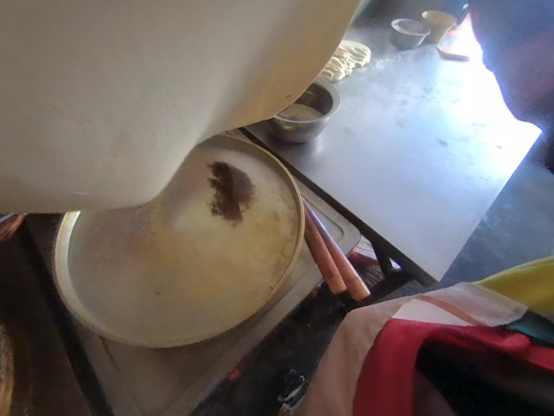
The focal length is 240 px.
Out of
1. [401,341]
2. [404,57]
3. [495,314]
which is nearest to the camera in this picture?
[401,341]

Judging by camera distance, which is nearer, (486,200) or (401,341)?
(401,341)

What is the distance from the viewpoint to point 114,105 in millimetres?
436

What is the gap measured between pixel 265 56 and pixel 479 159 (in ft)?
2.60

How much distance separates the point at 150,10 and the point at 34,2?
14.7cm

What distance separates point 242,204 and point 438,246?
53.2 cm

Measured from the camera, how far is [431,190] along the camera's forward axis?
74.4cm

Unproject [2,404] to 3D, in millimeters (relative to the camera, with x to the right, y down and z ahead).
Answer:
(-436, 311, 383)

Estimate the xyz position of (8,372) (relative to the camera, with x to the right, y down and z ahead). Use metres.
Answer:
(-0.455, 0.278, 0.410)

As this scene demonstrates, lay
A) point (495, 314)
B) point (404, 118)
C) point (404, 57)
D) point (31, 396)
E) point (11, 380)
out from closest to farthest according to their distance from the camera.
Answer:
point (495, 314), point (11, 380), point (31, 396), point (404, 118), point (404, 57)

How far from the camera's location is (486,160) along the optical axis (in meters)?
0.81

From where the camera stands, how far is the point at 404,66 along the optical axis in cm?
116.4

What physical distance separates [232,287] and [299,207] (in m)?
0.26

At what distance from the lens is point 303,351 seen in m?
1.23

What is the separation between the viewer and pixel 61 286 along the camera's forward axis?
49.7 centimetres

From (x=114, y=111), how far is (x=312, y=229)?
500 millimetres

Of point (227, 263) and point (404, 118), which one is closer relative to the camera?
point (227, 263)

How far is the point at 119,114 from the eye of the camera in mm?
445

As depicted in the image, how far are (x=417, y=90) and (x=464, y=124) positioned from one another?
260 millimetres

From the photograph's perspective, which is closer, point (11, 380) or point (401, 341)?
point (401, 341)

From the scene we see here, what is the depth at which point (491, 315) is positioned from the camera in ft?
0.58

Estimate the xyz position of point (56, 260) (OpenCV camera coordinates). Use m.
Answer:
(-0.477, 0.113, 0.523)

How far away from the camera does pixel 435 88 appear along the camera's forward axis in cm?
105.5
